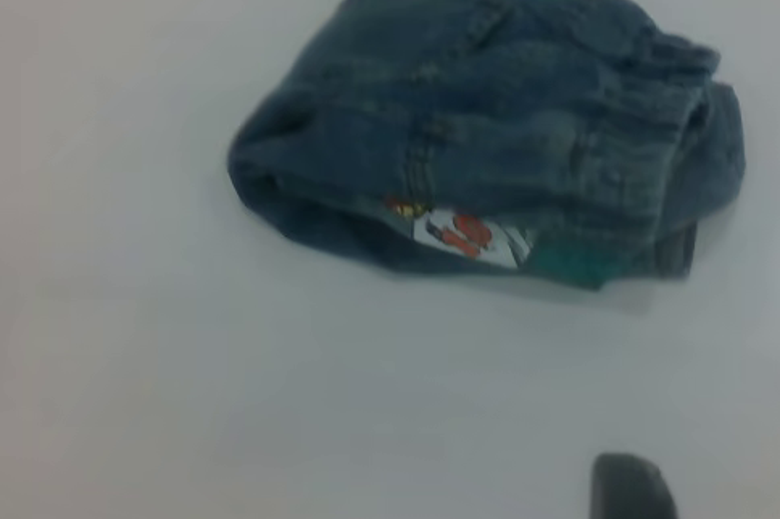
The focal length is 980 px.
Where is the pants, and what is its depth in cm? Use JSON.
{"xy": [484, 121], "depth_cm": 48.7}
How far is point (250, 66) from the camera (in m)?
0.632
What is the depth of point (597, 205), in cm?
45.4
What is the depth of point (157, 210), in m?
0.552
